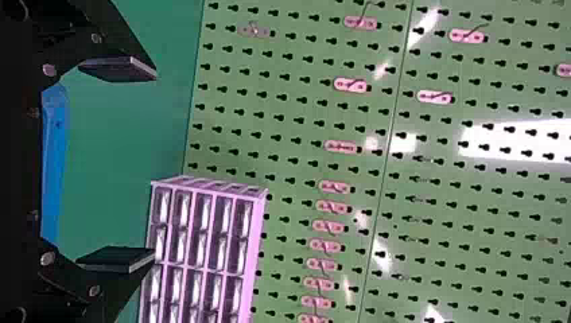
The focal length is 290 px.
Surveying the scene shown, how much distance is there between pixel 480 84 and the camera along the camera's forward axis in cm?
68.0

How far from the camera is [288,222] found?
2.388 ft

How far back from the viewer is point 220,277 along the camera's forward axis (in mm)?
589

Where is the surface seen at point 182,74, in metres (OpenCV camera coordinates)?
(-0.230, -0.200, 0.650)

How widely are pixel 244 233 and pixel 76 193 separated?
0.288 m

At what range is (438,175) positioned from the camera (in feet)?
2.287

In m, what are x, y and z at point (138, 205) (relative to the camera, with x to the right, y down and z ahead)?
(-0.276, 0.078, 0.544)

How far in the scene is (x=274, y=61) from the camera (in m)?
0.703

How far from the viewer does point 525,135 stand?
0.679 m

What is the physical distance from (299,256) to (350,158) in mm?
276

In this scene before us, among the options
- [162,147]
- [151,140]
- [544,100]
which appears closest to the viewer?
[151,140]

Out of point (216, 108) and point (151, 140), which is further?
point (216, 108)

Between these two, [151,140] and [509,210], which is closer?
[151,140]

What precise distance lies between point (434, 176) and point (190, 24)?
66.9 cm

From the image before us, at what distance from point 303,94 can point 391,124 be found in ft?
0.728

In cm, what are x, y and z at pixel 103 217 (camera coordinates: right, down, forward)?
(-28.1, 8.3, 44.6)

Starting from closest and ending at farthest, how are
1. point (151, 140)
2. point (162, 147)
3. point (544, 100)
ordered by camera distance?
point (151, 140), point (162, 147), point (544, 100)

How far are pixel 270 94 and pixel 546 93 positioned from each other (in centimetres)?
64.5

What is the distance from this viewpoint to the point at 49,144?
0.226m

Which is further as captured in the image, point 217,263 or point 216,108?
point 216,108

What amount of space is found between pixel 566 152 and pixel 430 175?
1.029 feet

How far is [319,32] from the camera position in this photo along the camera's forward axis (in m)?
0.693

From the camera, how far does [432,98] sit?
68.6cm
